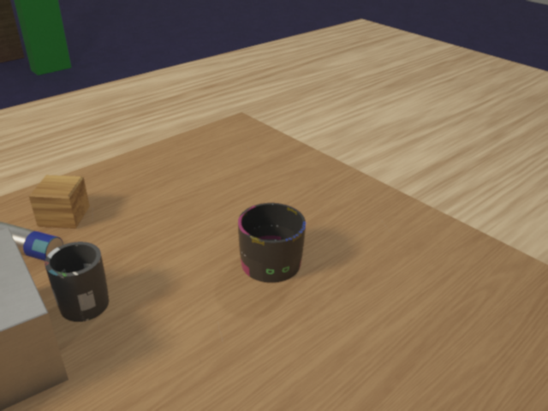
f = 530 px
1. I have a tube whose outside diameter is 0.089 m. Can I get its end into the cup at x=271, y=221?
no
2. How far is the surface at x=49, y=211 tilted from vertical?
0 deg
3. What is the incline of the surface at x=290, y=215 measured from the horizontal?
89 deg
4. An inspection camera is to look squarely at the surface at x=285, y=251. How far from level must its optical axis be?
1 deg
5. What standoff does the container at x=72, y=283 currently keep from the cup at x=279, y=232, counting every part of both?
0.087 m
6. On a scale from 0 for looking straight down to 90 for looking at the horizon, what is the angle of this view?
56 deg
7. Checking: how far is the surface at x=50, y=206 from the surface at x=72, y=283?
0.106 m
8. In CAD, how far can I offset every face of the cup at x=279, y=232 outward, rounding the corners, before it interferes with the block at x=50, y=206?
0.128 m
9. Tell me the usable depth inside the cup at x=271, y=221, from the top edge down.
0.030 m
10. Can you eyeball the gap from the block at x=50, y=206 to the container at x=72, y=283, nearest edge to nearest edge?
0.067 m
